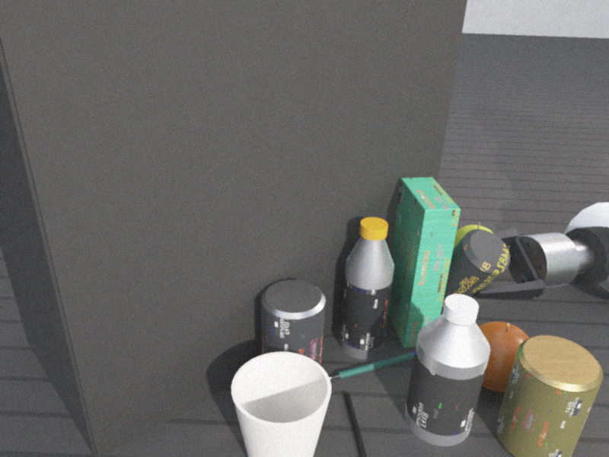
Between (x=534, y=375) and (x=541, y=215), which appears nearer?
(x=534, y=375)

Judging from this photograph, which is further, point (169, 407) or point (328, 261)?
point (328, 261)

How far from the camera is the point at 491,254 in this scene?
615mm

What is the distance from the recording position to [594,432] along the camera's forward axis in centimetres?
56.2

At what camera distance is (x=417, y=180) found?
64.2 centimetres

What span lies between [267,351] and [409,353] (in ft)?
0.623

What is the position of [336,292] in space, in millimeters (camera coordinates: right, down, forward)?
(40, 80, 666)

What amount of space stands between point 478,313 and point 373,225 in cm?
25.2

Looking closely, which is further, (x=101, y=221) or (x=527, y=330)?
(x=527, y=330)

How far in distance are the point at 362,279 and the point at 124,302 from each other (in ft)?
0.841

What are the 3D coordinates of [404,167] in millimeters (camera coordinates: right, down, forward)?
(123, -74, 656)

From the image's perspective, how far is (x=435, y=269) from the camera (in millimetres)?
615

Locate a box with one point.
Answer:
(420, 255)

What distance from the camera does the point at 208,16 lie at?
412 millimetres

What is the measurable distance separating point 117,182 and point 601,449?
53.2cm

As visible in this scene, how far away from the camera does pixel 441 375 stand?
50.0 centimetres

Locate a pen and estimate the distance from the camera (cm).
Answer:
[373,365], 62.8 cm

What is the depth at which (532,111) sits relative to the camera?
1.612m

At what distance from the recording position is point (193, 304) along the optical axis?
0.518 meters
